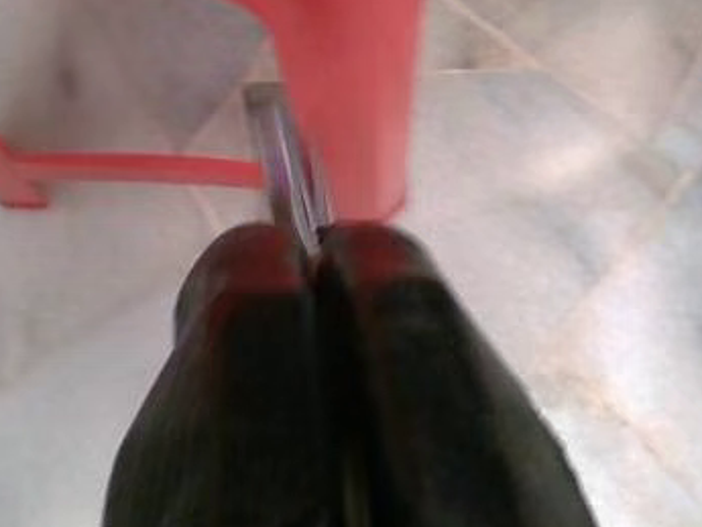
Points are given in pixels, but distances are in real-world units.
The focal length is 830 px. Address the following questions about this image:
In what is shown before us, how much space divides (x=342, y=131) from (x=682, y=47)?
41.7 centimetres

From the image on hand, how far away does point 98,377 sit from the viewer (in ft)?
2.11

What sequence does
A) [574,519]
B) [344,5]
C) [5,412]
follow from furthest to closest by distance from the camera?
[5,412], [344,5], [574,519]

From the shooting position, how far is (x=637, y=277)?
0.67 meters

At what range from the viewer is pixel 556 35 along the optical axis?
0.68 m

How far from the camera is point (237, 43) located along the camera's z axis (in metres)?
0.66

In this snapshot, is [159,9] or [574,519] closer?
[574,519]

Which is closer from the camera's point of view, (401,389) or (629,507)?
(401,389)

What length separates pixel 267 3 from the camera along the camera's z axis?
26.5 cm

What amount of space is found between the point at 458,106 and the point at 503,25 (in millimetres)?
79

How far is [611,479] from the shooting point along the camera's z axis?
0.66 m

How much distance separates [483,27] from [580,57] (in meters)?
0.08

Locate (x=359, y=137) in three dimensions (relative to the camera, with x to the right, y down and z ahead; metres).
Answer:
(0.003, -0.063, 0.406)

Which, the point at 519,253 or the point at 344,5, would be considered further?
the point at 519,253

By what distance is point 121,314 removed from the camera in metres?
0.65

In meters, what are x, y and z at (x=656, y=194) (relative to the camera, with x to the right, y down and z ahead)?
(0.243, -0.057, 0.679)

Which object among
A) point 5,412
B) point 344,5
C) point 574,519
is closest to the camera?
point 574,519

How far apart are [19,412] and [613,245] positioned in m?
0.49

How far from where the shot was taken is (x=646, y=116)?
68.2 cm

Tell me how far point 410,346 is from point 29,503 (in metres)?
0.65

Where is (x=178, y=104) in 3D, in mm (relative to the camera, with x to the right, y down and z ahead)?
(-143, -131, 659)

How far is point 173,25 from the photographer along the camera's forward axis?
0.66 meters

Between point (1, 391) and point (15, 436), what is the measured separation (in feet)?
0.12
